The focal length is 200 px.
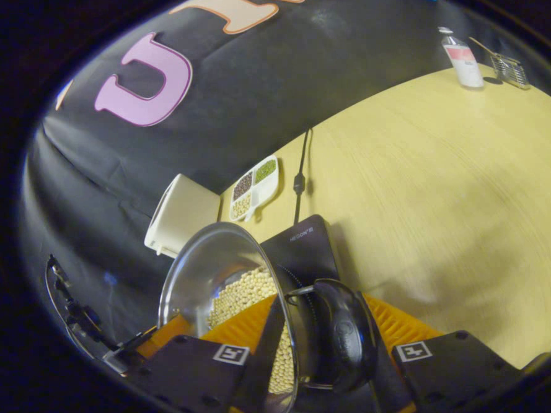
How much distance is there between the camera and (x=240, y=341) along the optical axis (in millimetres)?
79

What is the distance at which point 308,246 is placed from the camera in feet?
0.71

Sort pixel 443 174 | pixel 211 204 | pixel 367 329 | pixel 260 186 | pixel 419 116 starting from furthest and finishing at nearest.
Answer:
pixel 211 204
pixel 260 186
pixel 419 116
pixel 443 174
pixel 367 329

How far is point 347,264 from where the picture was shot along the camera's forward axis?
0.22m

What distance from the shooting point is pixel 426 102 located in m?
0.25

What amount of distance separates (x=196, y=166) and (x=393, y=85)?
1.889 ft

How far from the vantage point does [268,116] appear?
0.42 metres

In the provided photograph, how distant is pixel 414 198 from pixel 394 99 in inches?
11.81

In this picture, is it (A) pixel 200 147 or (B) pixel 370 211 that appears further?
(A) pixel 200 147

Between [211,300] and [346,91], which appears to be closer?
[211,300]

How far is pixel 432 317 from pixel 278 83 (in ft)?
1.67

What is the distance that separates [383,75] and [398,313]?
518 millimetres

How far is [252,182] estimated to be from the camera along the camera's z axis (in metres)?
0.47

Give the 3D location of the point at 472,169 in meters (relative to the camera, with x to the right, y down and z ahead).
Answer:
(0.234, -0.059, 0.149)

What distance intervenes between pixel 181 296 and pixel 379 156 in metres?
0.41

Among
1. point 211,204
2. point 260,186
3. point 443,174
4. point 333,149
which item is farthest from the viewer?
point 211,204

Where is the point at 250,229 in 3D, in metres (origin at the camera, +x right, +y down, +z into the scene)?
(-0.053, 0.053, 0.407)

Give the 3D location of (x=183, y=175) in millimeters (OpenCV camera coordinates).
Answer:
(-271, -102, 527)

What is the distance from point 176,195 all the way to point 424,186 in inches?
20.23

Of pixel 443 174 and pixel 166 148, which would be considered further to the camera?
pixel 166 148

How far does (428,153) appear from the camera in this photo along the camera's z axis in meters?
0.21

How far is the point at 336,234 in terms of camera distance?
0.835ft

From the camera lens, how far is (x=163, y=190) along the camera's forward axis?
22.96 inches
